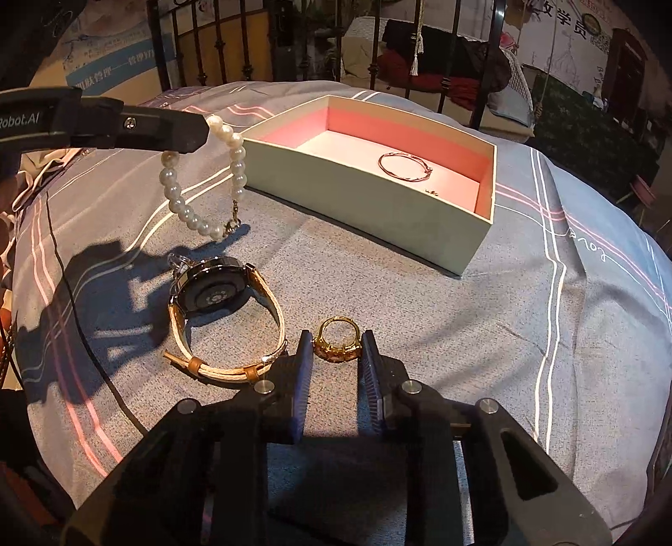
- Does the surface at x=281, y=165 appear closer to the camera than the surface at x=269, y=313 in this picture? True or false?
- False
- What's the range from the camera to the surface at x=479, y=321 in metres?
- 0.127 meters
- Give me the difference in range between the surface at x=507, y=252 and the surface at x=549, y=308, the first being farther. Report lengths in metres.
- 0.034 meters
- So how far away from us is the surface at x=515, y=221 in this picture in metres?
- 0.198 meters
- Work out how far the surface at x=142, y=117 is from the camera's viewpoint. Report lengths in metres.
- 0.065 meters
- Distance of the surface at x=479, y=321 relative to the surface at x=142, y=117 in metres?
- 0.189 meters
